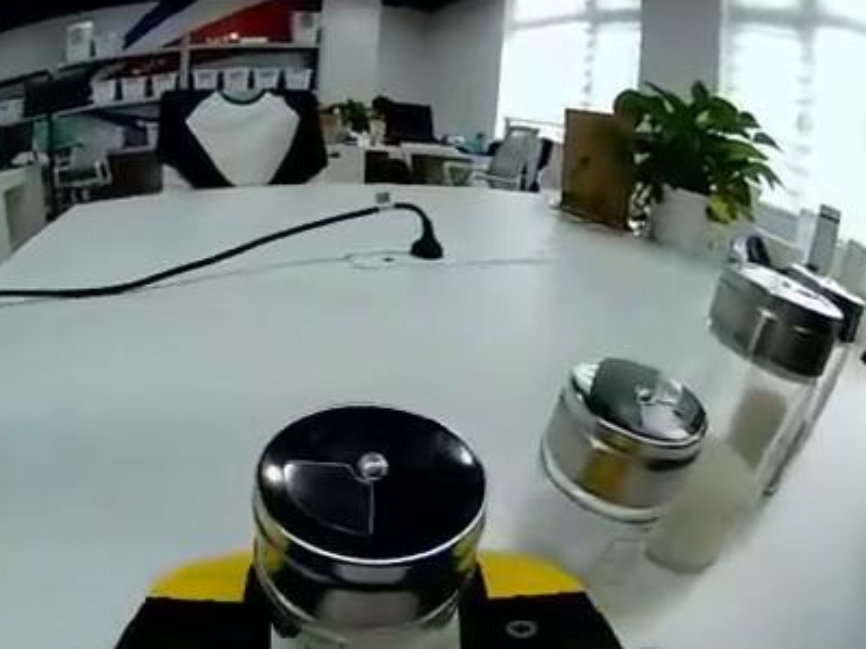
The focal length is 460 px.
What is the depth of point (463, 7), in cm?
376.4
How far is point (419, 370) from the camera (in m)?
0.28
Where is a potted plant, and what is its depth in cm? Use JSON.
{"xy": [697, 159], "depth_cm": 65.4}
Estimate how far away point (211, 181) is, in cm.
102.8
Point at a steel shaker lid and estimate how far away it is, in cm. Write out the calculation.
Pixel: (376, 485)
Edge pixels: (257, 485), (485, 485)
Size in pixels = 485 - 257 = 228 px
Physical size ≈ 4.3 cm
Depth = focal length * physical size / size in pixels = 460 * 4.3 / 228 = 8.7 cm
